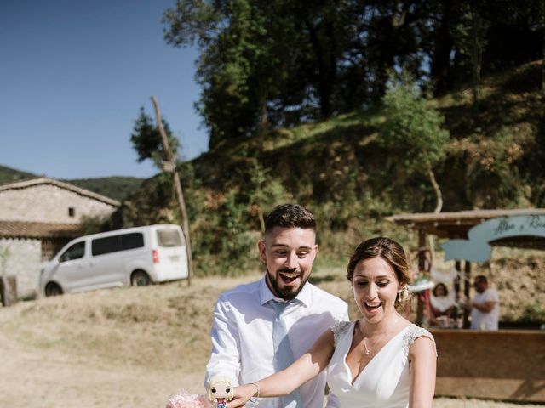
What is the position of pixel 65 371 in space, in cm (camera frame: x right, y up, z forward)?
(-435, -354, 1199)

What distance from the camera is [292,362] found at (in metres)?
2.73

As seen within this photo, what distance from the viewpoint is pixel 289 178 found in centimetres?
2652

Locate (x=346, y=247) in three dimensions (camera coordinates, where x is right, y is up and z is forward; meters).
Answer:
(2.91, -1.73, 22.48)

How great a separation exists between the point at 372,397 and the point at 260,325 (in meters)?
0.63

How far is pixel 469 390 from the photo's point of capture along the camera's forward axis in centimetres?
862

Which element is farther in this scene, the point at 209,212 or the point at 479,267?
the point at 209,212

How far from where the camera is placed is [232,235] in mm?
24594

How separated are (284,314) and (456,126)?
24.1 m

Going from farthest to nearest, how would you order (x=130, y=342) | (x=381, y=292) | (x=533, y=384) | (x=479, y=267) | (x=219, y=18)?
(x=219, y=18) → (x=479, y=267) → (x=130, y=342) → (x=533, y=384) → (x=381, y=292)

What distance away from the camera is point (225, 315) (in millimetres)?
2814

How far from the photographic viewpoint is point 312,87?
33.9m

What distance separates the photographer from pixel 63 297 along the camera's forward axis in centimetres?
1753

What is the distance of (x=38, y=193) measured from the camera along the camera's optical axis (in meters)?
34.2

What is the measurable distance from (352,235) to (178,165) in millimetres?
9040

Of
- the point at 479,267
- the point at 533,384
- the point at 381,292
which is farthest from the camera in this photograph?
the point at 479,267

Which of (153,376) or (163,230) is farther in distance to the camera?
(163,230)

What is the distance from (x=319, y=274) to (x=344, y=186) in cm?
717

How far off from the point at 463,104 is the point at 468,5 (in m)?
4.49

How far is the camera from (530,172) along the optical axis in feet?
70.9

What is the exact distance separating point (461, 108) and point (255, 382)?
26.0 meters

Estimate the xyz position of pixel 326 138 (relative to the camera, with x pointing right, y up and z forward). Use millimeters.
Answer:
(2630, 3210, 27688)

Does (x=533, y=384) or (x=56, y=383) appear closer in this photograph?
(x=533, y=384)
